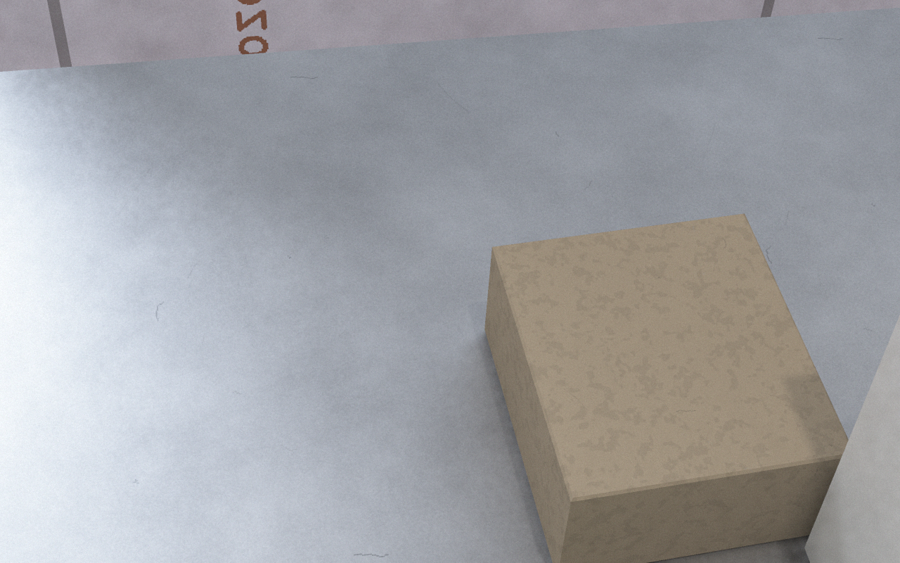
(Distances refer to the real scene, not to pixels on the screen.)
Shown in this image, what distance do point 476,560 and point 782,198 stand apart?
7.60 inches

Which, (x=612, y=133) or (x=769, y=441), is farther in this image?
(x=612, y=133)

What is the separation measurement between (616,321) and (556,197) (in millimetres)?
104

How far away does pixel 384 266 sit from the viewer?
21.17 inches

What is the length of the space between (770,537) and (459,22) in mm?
363

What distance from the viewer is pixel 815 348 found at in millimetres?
521

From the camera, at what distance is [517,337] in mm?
468

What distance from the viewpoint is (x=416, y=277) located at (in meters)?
0.535

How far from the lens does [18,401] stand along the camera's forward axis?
1.620 ft

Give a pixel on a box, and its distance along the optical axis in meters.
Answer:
(659, 392), 0.452 meters

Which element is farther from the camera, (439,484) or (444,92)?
(444,92)

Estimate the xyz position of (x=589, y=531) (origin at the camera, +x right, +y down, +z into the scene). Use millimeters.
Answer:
(40, 72, 442)

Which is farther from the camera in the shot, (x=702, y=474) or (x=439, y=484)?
(x=439, y=484)

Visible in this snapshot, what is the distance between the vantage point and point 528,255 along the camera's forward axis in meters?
0.486

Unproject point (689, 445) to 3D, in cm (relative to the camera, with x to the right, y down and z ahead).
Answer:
(6.9, 4.7, 44.0)

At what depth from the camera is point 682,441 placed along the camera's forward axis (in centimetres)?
44.1

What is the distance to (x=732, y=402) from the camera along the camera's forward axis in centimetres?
45.1

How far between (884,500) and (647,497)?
0.065m
